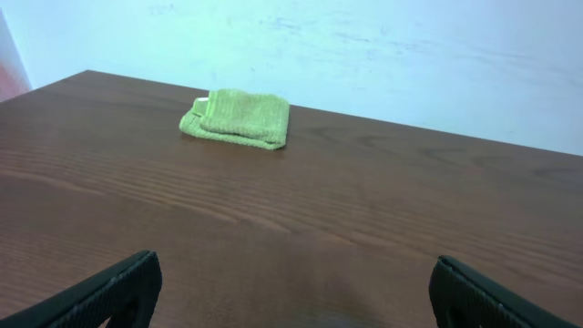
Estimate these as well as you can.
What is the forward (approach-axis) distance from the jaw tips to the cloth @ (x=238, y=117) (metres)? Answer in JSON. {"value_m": 0.396}
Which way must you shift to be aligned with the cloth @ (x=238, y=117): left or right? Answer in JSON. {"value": "left"}
